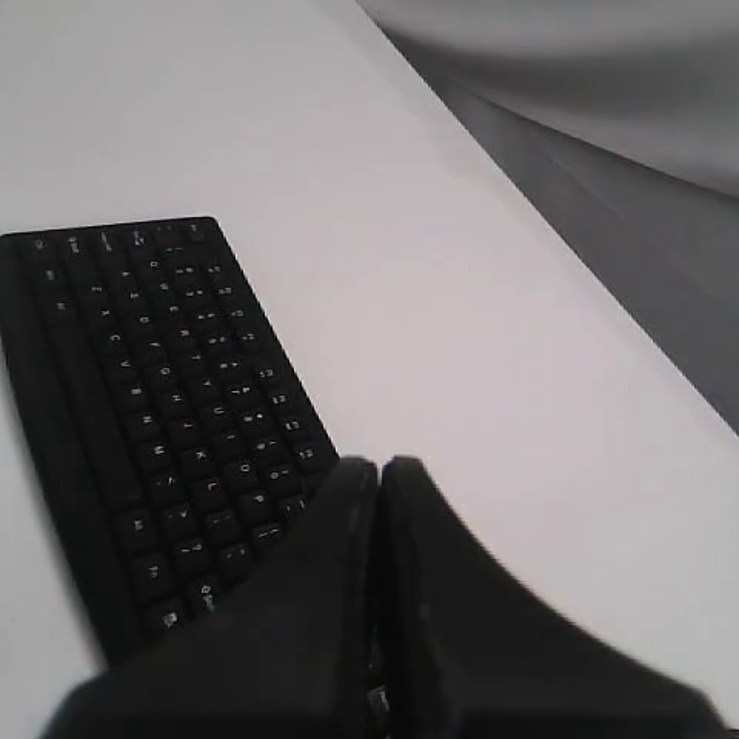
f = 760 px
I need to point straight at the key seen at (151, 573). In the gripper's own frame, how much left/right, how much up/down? 9.7 centimetres left; 14.5 centimetres down
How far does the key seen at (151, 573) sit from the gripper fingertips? 25.5 centimetres
